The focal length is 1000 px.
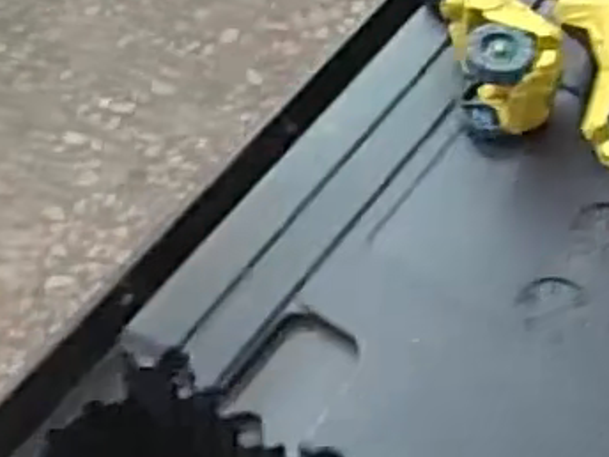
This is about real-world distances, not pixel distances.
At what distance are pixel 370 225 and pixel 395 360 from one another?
86mm

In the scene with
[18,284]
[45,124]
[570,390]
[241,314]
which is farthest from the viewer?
[45,124]

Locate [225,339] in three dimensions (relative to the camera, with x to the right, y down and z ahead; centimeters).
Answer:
(-4.2, 5.9, 54.4)

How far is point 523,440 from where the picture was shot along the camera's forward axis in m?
0.482

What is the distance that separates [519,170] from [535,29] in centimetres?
8.1

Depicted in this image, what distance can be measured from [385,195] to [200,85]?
0.298 meters

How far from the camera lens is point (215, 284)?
0.564m

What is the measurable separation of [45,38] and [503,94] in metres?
0.480

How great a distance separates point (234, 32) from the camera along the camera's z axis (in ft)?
2.809

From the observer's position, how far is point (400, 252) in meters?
0.554

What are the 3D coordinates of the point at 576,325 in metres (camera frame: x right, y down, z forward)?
(0.141, 0.050, 0.509)

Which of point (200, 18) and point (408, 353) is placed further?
point (200, 18)

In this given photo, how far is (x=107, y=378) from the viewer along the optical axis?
57.4 cm

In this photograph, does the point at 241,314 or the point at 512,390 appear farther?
the point at 241,314

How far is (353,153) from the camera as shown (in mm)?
596

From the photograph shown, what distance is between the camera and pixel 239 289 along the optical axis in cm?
56.0

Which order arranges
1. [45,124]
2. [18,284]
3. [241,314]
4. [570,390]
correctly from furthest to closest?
[45,124], [18,284], [241,314], [570,390]

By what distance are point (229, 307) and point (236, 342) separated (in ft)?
0.075

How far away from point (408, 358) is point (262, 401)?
8.0 centimetres

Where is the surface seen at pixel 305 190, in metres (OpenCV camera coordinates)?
(0.001, -0.022, 0.587)

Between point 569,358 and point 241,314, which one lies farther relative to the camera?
point 241,314

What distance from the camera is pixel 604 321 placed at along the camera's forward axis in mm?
506

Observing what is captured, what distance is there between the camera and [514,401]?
0.493 meters
